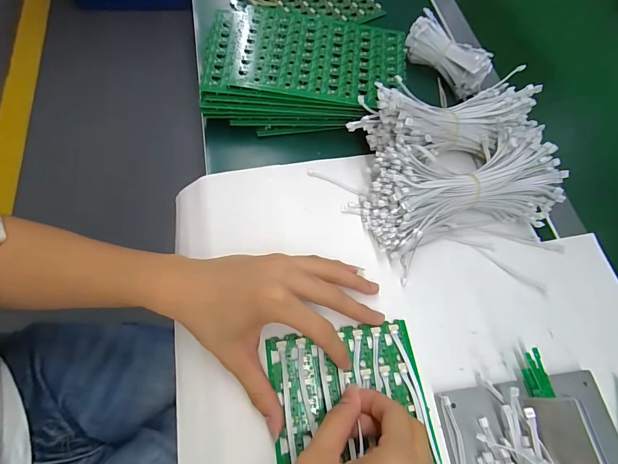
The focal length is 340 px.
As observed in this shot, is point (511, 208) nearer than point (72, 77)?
Yes

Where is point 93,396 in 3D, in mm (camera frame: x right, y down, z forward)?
(-230, 176, 362)

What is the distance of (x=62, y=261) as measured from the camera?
0.297 m

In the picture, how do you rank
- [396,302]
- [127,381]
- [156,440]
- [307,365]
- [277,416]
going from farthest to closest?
[127,381]
[156,440]
[396,302]
[307,365]
[277,416]

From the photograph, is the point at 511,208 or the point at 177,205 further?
the point at 177,205

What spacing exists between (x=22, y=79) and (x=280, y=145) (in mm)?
2057

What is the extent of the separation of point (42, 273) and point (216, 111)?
0.218 meters

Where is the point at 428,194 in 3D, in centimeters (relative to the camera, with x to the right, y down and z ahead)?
(10.8, -3.4, 30.5)

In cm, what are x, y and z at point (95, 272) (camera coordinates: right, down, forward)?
(-17.8, 3.4, 28.3)

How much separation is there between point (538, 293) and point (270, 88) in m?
0.327

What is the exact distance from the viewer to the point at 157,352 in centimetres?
41.4

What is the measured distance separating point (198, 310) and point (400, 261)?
18.3cm

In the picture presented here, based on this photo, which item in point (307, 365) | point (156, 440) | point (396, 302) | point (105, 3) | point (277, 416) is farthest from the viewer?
point (105, 3)

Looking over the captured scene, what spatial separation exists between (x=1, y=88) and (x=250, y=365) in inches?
93.76

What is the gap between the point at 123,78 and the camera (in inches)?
61.83

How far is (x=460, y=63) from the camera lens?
39.0 centimetres

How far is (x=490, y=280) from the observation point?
32.5 cm

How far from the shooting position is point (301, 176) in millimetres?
362

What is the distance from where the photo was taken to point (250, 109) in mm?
353

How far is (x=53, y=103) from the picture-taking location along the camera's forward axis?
168.2cm

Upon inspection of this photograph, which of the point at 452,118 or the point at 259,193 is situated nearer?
the point at 452,118

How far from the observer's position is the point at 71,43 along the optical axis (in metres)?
1.517

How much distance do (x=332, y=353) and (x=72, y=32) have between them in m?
1.882
